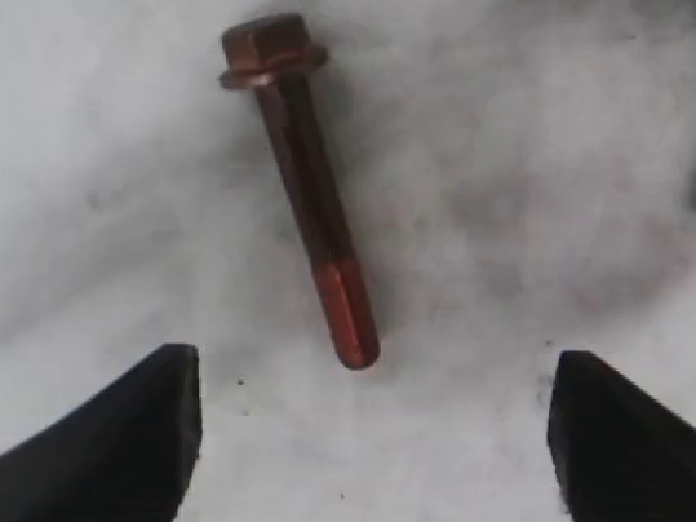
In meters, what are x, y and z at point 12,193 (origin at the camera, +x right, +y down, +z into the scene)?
(-0.068, -0.014, 0.132)

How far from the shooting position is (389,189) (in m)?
0.141

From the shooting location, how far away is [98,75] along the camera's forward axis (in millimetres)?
126

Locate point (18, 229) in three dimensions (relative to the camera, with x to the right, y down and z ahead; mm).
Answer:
(-67, -7, 135)

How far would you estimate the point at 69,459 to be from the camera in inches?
3.14

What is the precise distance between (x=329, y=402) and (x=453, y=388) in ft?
0.102

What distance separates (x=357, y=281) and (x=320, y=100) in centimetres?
3.9

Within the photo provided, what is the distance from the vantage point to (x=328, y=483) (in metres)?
0.166

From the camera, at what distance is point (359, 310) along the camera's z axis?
0.138m

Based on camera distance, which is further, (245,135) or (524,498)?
(524,498)

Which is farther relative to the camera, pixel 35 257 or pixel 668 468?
pixel 35 257

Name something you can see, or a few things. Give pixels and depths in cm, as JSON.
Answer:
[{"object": "reddish-brown bolt", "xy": [300, 185], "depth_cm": 12.8}]

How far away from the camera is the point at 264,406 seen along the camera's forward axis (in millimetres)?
156

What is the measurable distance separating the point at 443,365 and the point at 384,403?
0.058 ft

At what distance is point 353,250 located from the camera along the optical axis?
0.137 m

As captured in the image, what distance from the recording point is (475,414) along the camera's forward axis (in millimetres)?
164

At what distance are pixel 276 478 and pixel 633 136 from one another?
0.389 feet

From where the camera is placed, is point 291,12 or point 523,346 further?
point 523,346
